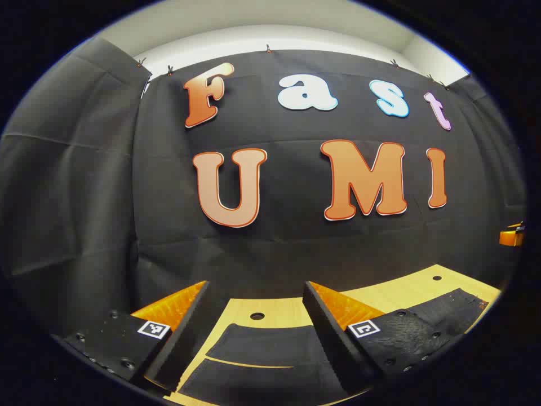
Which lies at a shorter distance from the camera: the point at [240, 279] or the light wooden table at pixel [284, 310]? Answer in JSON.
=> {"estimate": "light wooden table at pixel [284, 310]"}
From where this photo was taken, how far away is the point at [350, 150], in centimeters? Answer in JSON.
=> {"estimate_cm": 56.2}
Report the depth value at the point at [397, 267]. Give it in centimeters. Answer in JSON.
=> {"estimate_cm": 61.8}
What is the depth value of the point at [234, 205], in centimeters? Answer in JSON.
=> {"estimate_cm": 66.3}
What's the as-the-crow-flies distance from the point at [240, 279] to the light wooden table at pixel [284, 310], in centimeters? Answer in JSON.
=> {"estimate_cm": 23.8}
